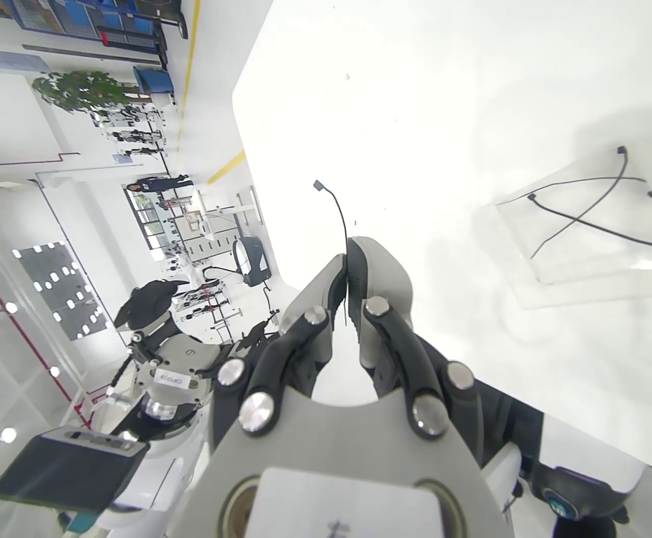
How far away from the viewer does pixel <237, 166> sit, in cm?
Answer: 291.6 cm from the camera.
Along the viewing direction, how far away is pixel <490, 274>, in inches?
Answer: Roughly 9.4 in from the viewpoint.
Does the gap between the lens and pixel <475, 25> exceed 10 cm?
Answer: yep
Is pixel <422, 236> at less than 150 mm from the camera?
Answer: nope
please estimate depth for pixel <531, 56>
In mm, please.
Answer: About 168 mm.
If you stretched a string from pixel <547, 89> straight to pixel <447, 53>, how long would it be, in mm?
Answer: Roughly 93 mm in a straight line.
